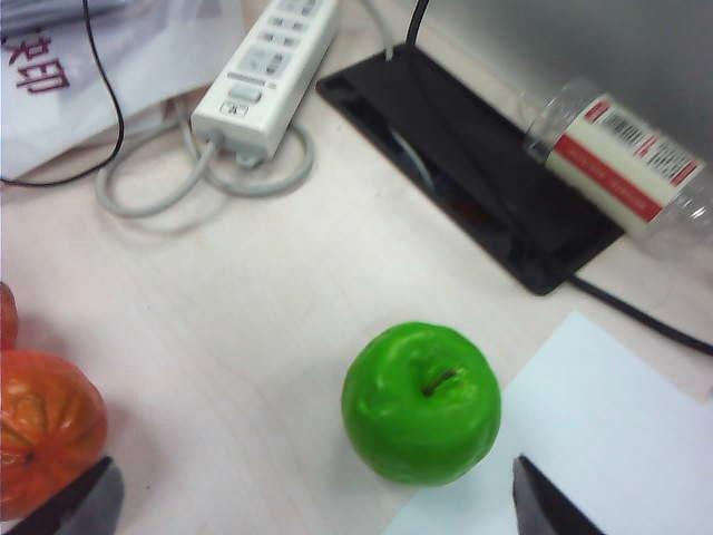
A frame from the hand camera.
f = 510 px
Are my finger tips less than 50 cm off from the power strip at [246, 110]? Yes
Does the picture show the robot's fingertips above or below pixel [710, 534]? Above
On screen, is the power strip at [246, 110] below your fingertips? No
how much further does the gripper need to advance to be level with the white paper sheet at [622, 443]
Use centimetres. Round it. Around 14 cm
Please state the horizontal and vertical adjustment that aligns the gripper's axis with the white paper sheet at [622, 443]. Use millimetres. Right 158 mm, down 163 mm
